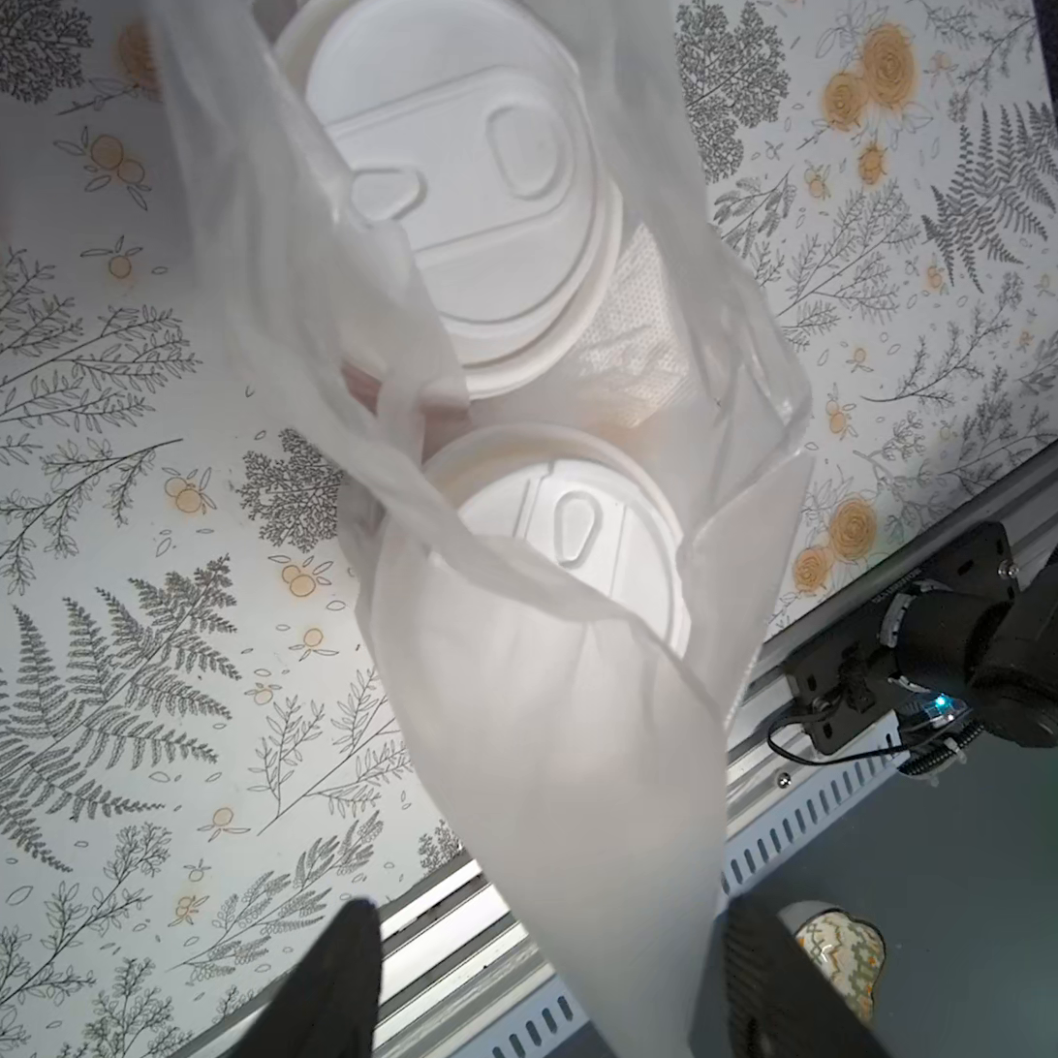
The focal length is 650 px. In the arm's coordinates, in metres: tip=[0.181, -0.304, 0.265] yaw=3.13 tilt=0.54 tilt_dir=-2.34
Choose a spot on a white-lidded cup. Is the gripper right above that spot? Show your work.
White-lidded cup: at (434, 80)
Where the gripper would land: (352, 624)
Error right in the image: about 0.001 m
Error up in the image: about 0.142 m
Image right, in the arm's axes = (cos(yaw), sin(yaw)) = (cos(3.13), sin(3.13)) = (-1.000, 0.012)
Image up, in the arm's axes = (-sin(yaw), cos(yaw)) = (-0.012, -1.000)
Move = error right * image right + error up * image up = 0.001 * (-1.000, 0.012) + 0.142 * (-0.012, -1.000) = (-0.003, -0.142) m
New position = tip + move = (0.181, -0.304) + (-0.003, -0.142) = (0.178, -0.446) m
Length of the move = sqrt((-0.003)^2 + (-0.142)^2) = 0.142 m
Lined up (within 0.02 m)? 0.142 >= 0.02, so no
